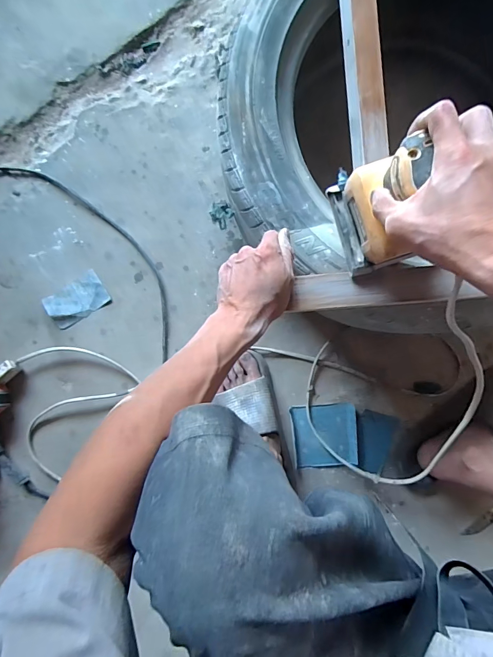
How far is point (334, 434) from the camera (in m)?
0.652
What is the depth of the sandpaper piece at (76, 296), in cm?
66.3
